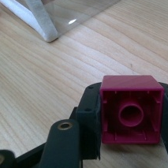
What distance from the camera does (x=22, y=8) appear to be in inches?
6.67

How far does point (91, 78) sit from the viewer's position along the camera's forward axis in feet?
0.417

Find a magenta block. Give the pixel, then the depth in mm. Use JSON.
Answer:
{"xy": [131, 110], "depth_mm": 84}

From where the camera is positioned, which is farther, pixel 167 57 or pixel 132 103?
pixel 167 57

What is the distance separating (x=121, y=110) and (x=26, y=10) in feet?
0.450

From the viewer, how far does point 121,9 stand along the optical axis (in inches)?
6.53

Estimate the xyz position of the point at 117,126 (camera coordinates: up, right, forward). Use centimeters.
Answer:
(-2.1, 1.7, 8.3)

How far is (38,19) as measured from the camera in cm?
14.0

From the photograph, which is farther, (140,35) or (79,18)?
(79,18)

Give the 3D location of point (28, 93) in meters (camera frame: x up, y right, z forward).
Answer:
(-0.007, -0.038, 0.128)

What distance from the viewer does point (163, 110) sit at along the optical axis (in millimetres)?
74

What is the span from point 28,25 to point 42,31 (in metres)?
0.028

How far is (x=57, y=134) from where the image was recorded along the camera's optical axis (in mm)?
63

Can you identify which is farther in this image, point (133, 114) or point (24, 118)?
point (24, 118)

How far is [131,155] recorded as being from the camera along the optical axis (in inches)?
3.72

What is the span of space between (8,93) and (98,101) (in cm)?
7.9

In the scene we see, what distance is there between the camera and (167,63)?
0.406ft

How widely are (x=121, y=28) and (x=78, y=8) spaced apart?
0.170 ft
